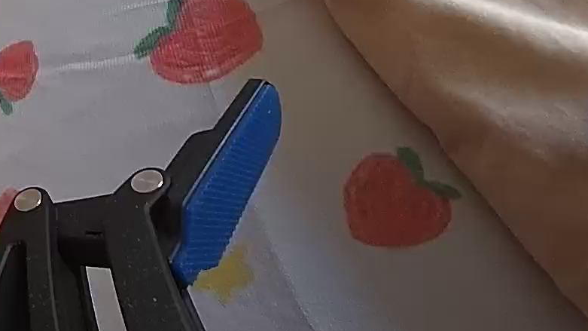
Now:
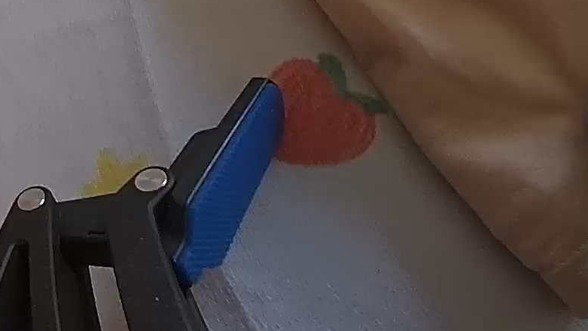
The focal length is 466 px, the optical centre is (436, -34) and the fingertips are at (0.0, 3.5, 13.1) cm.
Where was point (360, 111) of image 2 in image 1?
[436, 198]
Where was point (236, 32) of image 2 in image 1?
[321, 130]
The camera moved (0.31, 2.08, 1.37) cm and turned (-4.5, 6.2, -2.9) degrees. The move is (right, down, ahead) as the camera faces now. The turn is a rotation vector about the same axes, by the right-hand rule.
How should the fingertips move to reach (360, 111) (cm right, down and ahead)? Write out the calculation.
Match in image 1: (436, 198)
Lens distortion: too large to triangulate
Depth ≈ 12.1 cm
Right of the camera ≈ -2.1 cm
Down from the camera ≈ 3.9 cm
Offset = (right, down, depth) - fingertips = (-2.1, 3.9, 12.1) - (0.0, 3.5, 13.1) = (-2.1, 0.4, -1.0) cm
If I closed now, would that point be between the fingertips? maybe
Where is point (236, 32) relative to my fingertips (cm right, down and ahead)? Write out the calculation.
Match in image 1: (321, 130)
Lens distortion: too large to triangulate
Depth ≈ 12.7 cm
Right of the camera ≈ -5.9 cm
Down from the camera ≈ 1.9 cm
Offset = (right, down, depth) - fingertips = (-5.9, 1.9, 12.7) - (0.0, 3.5, 13.1) = (-5.9, -1.6, -0.4) cm
If I closed now, would that point be between the fingertips? no
